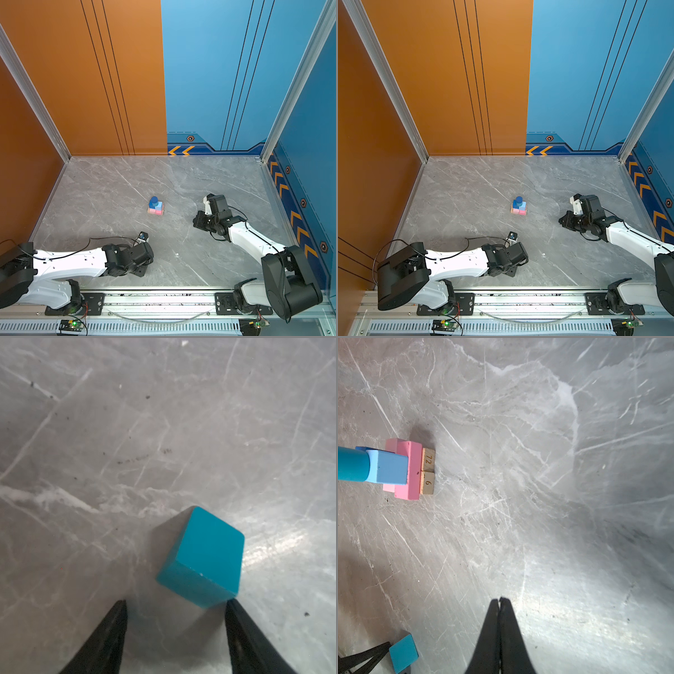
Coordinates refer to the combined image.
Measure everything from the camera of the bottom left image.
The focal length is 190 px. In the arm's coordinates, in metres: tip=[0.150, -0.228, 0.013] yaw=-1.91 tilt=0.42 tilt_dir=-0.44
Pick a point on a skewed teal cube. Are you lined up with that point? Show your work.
Skewed teal cube: at (201, 559)
Where the gripper would land: (174, 605)
Offset right in the image ~ 0.010 m
Offset up in the image ~ 0.029 m
Image right, in the arm's axes = (cos(yaw), sin(yaw)) = (cos(-1.91), sin(-1.91)) = (-0.333, -0.943)
Image up, in the arm's axes = (-sin(yaw), cos(yaw)) = (0.943, -0.333)
Move = offset right * image right + offset up * image up = 0.010 * (-0.333, -0.943) + 0.029 * (0.943, -0.333) = (0.024, -0.019) m
Target = tip + move = (0.150, -0.228) + (0.024, -0.019) = (0.174, -0.247) m
Length of the move = sqrt(0.024**2 + (-0.019)**2) = 0.031 m
Lined up (within 0.02 m)? 0.031 >= 0.02, so no
